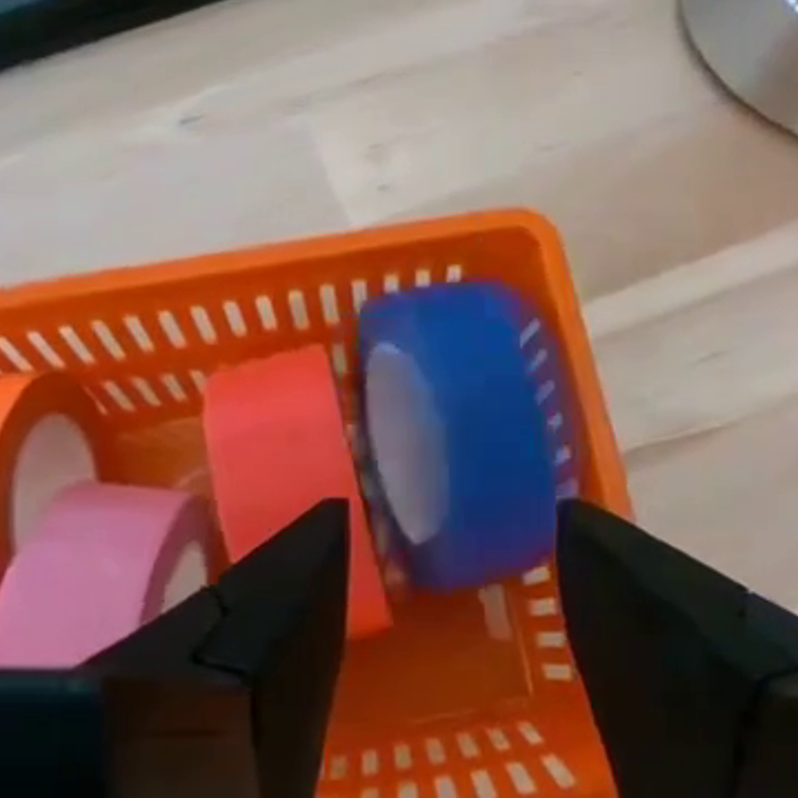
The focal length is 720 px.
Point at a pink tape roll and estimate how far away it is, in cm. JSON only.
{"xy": [114, 556], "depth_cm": 12.6}
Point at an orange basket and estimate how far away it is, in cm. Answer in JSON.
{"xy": [459, 721], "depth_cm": 16.8}
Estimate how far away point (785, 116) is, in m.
0.214
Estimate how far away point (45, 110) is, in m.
0.221
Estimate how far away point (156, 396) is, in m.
0.174
